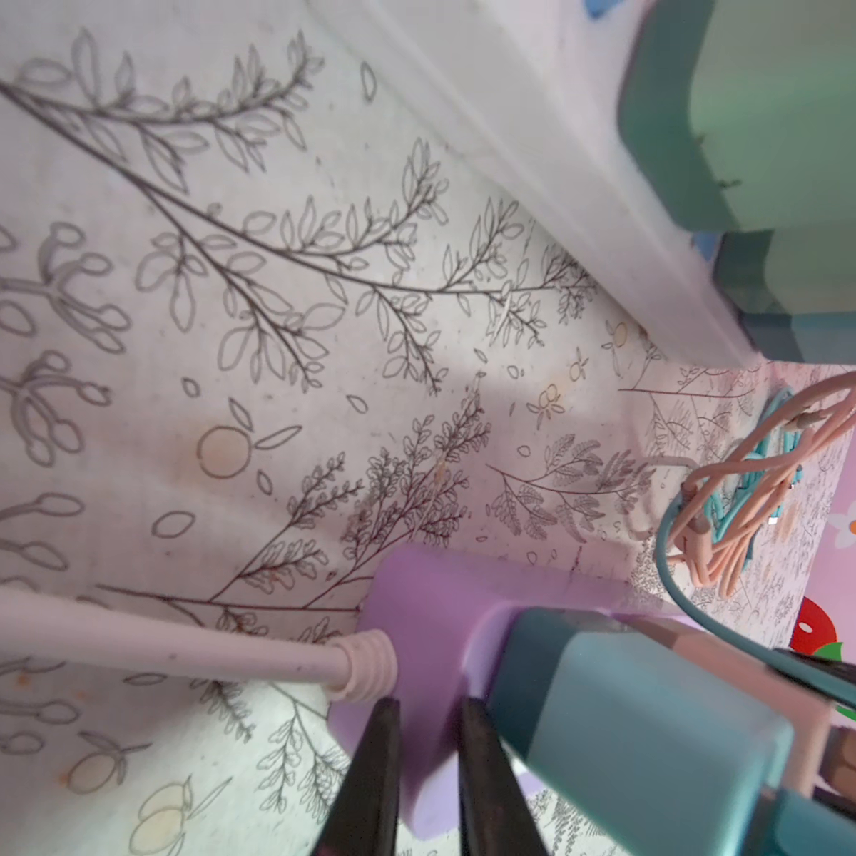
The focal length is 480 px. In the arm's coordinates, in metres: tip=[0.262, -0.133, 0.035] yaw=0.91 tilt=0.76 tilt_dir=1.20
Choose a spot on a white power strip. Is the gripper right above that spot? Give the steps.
White power strip: pixel (511, 73)
Spot straight below the gripper: (435, 714)
Gap right in the image: about 0.014 m
Gap up in the image: about 0.106 m
Image right, in the arm's axes = (cos(yaw), sin(yaw)) = (cos(0.91), sin(0.91)) = (0.614, 0.790)
Image up, in the arm's axes = (-sin(yaw), cos(yaw)) = (-0.790, 0.614)
Move = gap right * image right + gap up * image up = 0.014 * (0.614, 0.790) + 0.106 * (-0.790, 0.614) = (-0.075, 0.076) m
Goal = tip + move = (0.262, -0.133) + (-0.075, 0.076) = (0.187, -0.057) m
Length of the move = sqrt((-0.075)^2 + 0.076^2) = 0.107 m
Lined up (within 0.02 m)? 0.107 >= 0.02, so no
